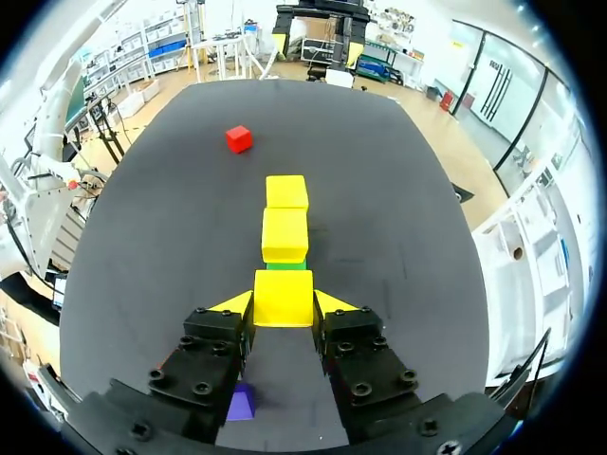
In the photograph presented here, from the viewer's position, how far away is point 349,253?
0.729 ft

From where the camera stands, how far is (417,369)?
5.81 inches

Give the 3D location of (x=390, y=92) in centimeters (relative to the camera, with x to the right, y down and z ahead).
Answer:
(168.3, -216.8, 256.1)

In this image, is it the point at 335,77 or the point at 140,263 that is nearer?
the point at 140,263

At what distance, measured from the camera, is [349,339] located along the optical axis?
73 millimetres

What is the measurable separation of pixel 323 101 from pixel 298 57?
12.303 ft

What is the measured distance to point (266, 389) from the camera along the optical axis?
14.0cm

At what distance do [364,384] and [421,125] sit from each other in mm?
2984

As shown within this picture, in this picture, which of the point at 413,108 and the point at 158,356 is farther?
the point at 413,108

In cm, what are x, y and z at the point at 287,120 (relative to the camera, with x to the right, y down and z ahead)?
(-0.5, -19.4, 35.6)

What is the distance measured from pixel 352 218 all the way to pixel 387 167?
0.139 m

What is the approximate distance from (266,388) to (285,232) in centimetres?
15.4

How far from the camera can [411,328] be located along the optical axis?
0.176 m

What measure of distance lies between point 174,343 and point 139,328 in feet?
0.161

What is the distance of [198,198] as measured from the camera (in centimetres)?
24.8

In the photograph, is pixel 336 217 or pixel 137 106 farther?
pixel 137 106

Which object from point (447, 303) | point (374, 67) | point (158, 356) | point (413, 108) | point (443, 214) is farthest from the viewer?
point (374, 67)

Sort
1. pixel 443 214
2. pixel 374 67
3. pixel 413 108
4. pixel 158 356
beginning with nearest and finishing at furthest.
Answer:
1. pixel 158 356
2. pixel 443 214
3. pixel 413 108
4. pixel 374 67

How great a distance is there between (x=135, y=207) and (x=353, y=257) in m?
0.311

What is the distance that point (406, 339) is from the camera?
169 mm

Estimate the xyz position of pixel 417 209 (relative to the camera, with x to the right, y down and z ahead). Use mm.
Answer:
(197, -17, 265)

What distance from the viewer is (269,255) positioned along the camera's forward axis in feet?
0.434

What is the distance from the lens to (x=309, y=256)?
21.8cm
